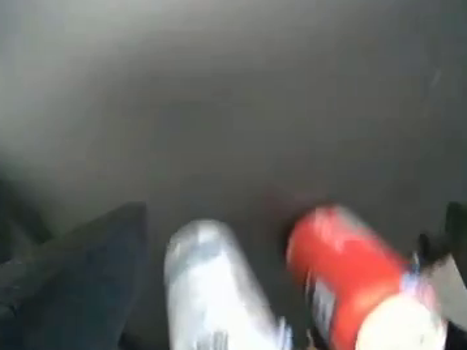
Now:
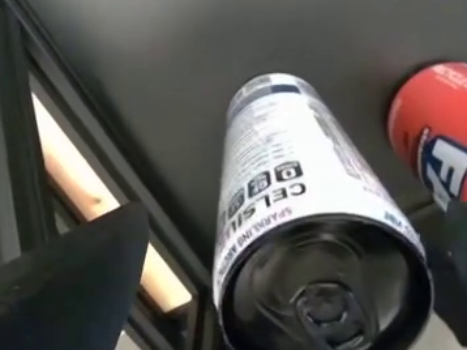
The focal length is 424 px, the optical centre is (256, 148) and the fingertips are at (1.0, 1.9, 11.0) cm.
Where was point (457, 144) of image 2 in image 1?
[326, 286]
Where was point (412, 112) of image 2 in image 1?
[301, 254]
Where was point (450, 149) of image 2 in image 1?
[324, 289]
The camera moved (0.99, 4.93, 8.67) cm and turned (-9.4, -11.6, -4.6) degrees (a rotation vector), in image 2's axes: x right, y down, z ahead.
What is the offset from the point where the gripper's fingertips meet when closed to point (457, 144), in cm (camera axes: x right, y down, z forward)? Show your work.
Match in image 1: (326, 286)
Lens distortion: small
Without the rotation = (326, 286) rotated by (9.4, 11.6, 4.6) degrees = (405, 226)
Shift in y = 226 − 144 = 82 px
Pixels from centre = 226 − 148 = 78 px
Depth = (focal length × move down − pixels from centre × move ahead) ÷ shift = (424 × 4.93 − 78 × 8.67) ÷ 82 = (2090.32 − 676.26) ÷ 82 = 1414.06 ÷ 82 = 17.2 cm
Right of the camera = (x − centre x) × depth ÷ focal length = (457 − 256) × 17.2 ÷ 424 = 8.2 cm
Down from the camera = (y − centre y) × depth ÷ focal length = (144 − 148) × 17.2 ÷ 424 = -0.2 cm
Offset = (right, down, depth) − fingertips = (8.2, -0.2, 17.2) − (1.0, 1.9, 11.0) = (7.2, -2.1, 6.2) cm
Would the fingertips close on that exact spot? no
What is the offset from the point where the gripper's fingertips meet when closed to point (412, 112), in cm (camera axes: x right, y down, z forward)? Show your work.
Match in image 1: (301, 254)
Lens distortion: small
Without the rotation = (301, 254) rotated by (9.4, 11.6, 4.6) degrees = (382, 192)
Shift in y = 192 − 112 = 80 px
Pixels from centre = 192 − 148 = 44 px
Depth = (focal length × move down − pixels from centre × move ahead) ÷ shift = (424 × 4.93 − 44 × 8.67) ÷ 80 = (2090.32 − 381.48) ÷ 80 = 1708.84 ÷ 80 = 21.4 cm
Right of the camera = (x − centre x) × depth ÷ focal length = (412 − 256) × 21.4 ÷ 424 = 7.9 cm
Down from the camera = (y − centre y) × depth ÷ focal length = (112 − 148) × 21.4 ÷ 424 = -1.8 cm
Offset = (right, down, depth) − fingertips = (7.9, -1.8, 21.4) − (1.0, 1.9, 11.0) = (6.9, -3.7, 10.4) cm
Would the fingertips close on that exact spot? no
